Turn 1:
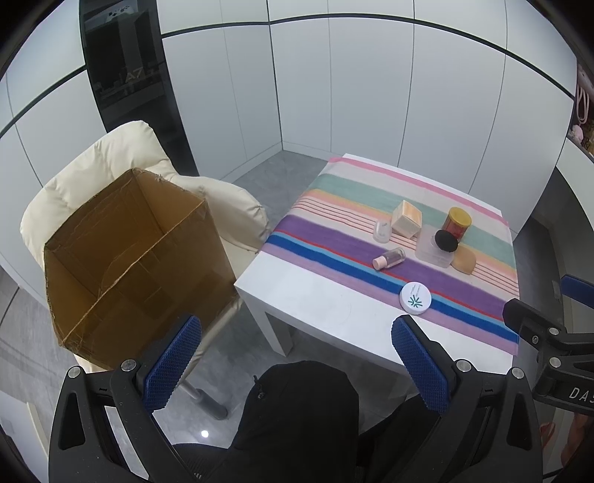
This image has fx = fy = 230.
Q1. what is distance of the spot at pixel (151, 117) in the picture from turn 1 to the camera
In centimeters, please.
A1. 76.1

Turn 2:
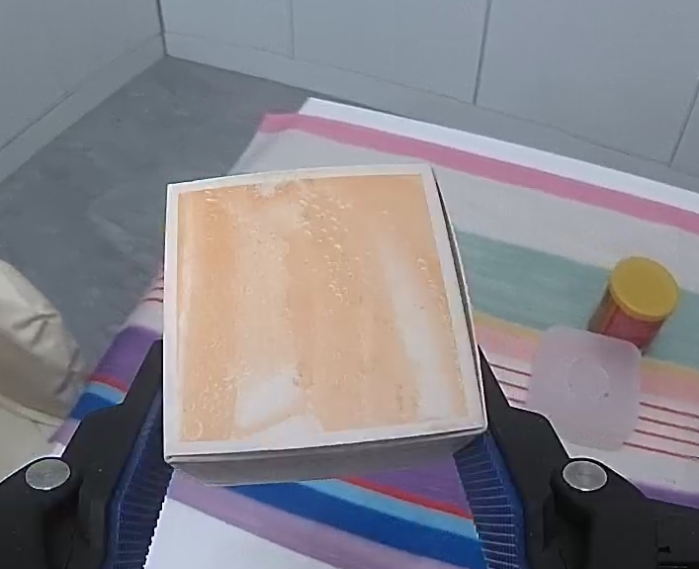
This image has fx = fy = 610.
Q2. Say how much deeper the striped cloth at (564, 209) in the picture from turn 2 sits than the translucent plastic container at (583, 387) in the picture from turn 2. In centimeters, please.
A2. 13.6

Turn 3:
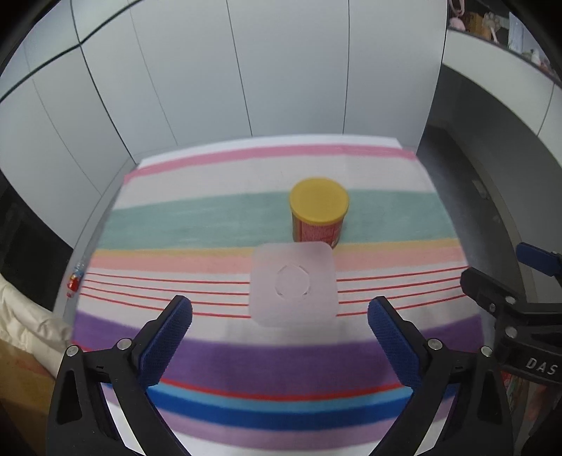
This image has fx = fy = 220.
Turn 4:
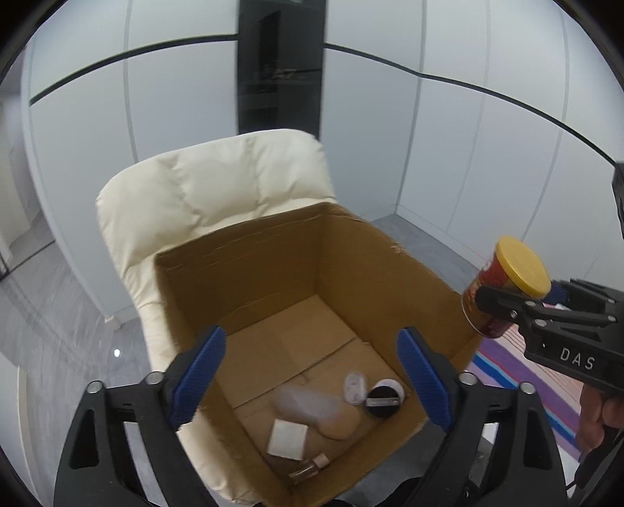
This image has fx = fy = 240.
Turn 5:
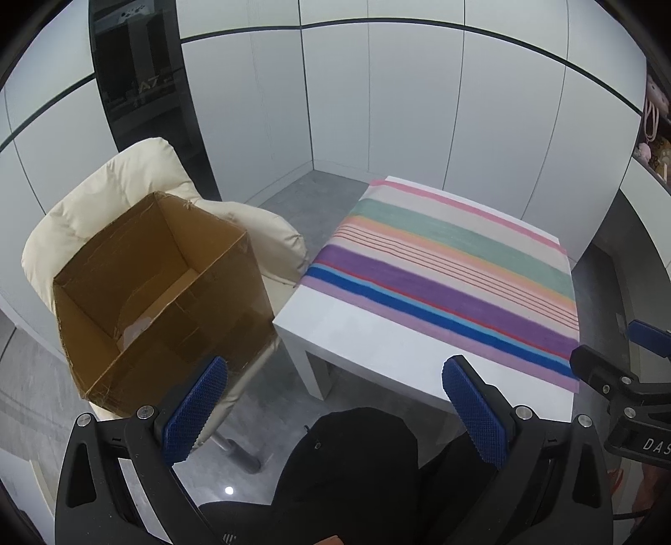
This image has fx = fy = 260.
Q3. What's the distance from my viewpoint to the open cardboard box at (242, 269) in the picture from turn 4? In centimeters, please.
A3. 35.3

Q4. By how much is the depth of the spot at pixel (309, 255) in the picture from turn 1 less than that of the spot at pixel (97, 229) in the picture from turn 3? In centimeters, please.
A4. 49.5

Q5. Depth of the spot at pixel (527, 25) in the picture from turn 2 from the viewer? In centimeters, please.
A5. 111.2

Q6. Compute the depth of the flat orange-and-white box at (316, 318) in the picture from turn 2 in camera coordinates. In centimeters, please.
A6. 9.7

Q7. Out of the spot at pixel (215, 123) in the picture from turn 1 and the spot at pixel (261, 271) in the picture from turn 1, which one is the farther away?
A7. spot at pixel (215, 123) in the picture from turn 1

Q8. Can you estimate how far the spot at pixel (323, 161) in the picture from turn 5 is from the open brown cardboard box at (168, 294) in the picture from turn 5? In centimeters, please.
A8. 141.8

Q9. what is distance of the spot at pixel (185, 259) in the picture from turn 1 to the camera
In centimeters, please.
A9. 27.1

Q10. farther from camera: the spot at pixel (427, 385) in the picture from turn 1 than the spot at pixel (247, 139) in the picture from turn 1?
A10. No.

